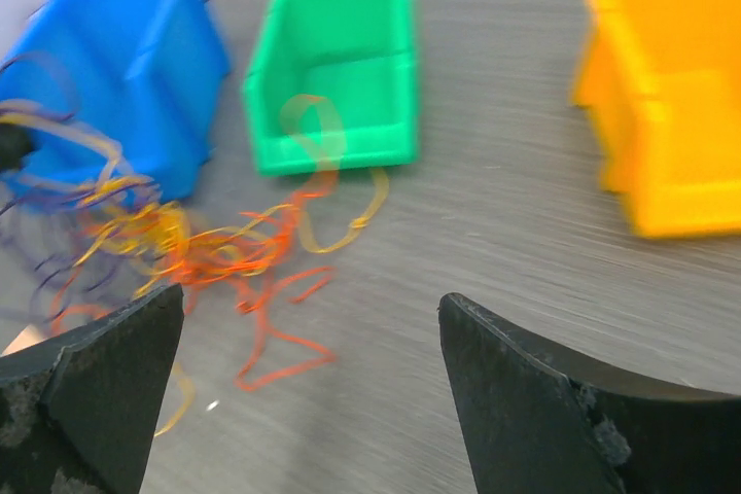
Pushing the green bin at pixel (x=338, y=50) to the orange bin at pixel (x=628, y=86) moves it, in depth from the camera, closer
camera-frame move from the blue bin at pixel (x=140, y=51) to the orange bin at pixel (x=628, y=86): 31.2 centimetres right, 5.2 centimetres down and 7.2 centimetres back
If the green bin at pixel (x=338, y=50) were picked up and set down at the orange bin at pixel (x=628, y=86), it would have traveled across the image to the right.
